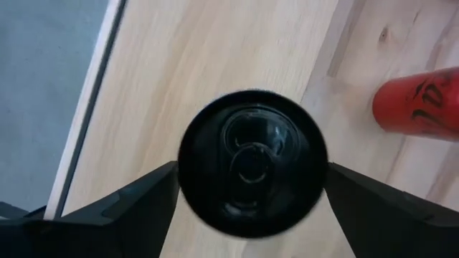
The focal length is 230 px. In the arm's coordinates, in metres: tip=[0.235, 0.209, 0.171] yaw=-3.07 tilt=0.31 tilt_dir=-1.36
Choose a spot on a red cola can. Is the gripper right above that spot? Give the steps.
Red cola can: pixel (417, 99)
Spot straight below the gripper: (247, 145)
Gap right in the image: about 0.152 m
Gap up in the image: about 0.044 m
Image right, in the arm's axes = (cos(yaw), sin(yaw)) = (cos(-3.07), sin(-3.07)) = (-0.997, -0.072)
Image up, in the arm's axes = (-sin(yaw), cos(yaw)) = (0.072, -0.997)
Move = gap right * image right + gap up * image up = 0.152 * (-0.997, -0.072) + 0.044 * (0.072, -0.997) = (-0.148, -0.055) m
Goal = tip + move = (0.235, 0.209) + (-0.148, -0.055) = (0.087, 0.154) m
Length of the move = sqrt((-0.148)^2 + (-0.055)^2) = 0.158 m
Lined up (within 0.02 m)? 0.158 >= 0.02, so no
